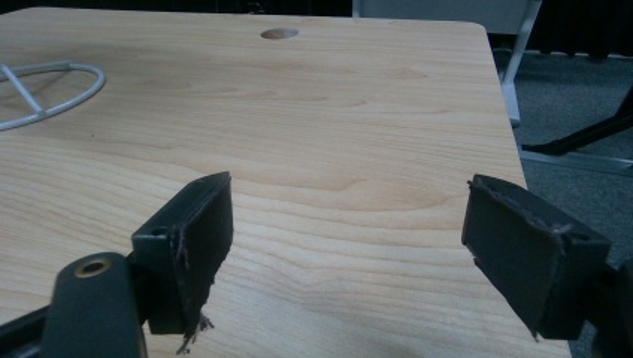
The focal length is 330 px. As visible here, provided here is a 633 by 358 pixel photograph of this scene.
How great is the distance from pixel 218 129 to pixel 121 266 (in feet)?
0.639

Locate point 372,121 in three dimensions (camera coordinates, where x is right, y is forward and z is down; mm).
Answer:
(42, 243, -43)

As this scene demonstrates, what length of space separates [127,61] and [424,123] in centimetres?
33.3

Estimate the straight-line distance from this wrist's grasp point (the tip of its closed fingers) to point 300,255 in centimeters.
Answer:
5.3

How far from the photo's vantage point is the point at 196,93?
0.294 meters

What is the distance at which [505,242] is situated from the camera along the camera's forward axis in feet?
0.256

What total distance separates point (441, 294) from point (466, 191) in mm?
70

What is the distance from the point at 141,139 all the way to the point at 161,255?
0.206 m

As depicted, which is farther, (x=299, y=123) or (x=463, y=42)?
(x=463, y=42)

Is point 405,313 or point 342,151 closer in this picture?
point 405,313

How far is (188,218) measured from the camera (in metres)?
0.068

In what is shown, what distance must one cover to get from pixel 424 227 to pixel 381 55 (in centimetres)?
23.8

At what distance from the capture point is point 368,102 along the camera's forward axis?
266 millimetres

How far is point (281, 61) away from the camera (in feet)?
1.120

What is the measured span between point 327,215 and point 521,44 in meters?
1.655

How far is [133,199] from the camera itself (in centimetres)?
18.8

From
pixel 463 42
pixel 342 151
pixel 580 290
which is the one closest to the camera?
pixel 580 290

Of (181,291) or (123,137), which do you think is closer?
(181,291)

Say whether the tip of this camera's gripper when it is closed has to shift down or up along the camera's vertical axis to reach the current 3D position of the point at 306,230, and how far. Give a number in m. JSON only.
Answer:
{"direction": "down", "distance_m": 0.020}

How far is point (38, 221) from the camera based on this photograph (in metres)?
0.178

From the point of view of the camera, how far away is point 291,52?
36.1 cm

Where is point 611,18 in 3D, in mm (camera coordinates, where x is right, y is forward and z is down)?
(1502, 1646, -814)

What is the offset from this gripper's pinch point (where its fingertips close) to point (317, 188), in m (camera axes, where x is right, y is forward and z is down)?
(-0.008, 0.076, -0.001)

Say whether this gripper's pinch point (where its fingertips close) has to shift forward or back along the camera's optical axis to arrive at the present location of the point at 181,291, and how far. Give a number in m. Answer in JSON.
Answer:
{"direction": "back", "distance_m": 0.047}

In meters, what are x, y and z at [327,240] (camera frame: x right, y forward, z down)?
(0.006, 0.160, 0.031)

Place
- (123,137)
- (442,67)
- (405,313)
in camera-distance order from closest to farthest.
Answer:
(405,313)
(123,137)
(442,67)

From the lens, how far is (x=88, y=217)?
0.179 m
